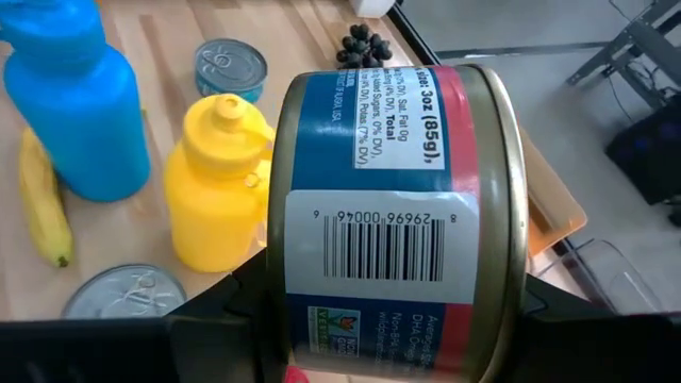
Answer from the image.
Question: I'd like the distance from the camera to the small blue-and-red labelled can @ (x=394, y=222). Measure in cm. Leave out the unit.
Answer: 6

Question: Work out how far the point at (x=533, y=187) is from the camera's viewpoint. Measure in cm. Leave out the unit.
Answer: 50

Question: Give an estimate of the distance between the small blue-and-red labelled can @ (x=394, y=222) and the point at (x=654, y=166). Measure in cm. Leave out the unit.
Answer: 284

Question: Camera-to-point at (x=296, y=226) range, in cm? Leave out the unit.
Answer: 6

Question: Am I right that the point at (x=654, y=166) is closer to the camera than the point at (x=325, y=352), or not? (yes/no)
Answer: no

